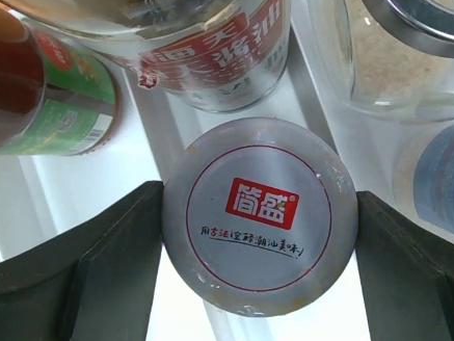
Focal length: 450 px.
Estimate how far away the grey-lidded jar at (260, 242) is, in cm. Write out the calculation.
Actual span ≈ 6.1 cm
Edges: (260, 117), (260, 317)
Apparent span = 317 − 117 = 200 px
Distance = focal length × actual span / apparent span = 450 × 6.1 / 200 = 13.7 cm
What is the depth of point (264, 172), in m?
0.14
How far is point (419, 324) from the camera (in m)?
0.09
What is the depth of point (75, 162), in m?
0.24
